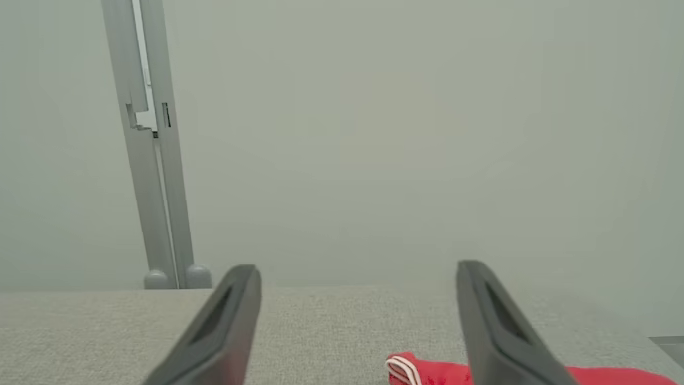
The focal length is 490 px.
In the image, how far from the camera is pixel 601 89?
2.471 ft

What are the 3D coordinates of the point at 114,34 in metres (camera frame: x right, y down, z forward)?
(-0.311, -0.215, 0.691)

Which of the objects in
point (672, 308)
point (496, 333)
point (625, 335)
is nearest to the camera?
point (496, 333)

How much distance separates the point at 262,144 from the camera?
2.479 ft

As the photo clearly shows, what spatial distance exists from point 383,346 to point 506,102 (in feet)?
1.633

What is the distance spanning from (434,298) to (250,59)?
17.27 inches

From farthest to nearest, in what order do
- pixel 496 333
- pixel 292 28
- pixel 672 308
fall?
1. pixel 672 308
2. pixel 292 28
3. pixel 496 333

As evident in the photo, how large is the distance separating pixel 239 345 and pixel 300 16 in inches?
26.43

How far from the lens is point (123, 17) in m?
0.684

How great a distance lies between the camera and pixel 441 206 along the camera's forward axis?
0.802 m

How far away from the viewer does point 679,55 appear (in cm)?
74.1

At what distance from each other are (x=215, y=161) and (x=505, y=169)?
452 millimetres

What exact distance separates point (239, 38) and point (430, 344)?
0.510 meters

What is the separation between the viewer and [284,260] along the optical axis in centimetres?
81.9

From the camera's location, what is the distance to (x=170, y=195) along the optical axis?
77.6 cm

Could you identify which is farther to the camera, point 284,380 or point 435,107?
point 435,107

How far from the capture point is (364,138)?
0.759 m

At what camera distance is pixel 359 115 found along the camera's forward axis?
74.8cm

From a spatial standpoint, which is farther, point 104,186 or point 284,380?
point 104,186

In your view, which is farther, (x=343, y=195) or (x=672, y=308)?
(x=672, y=308)

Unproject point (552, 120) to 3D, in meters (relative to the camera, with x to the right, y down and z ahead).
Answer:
(0.321, -0.108, 0.765)

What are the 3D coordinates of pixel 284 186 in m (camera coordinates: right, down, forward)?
(-0.089, -0.008, 0.778)

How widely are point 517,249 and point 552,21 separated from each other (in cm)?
35.7
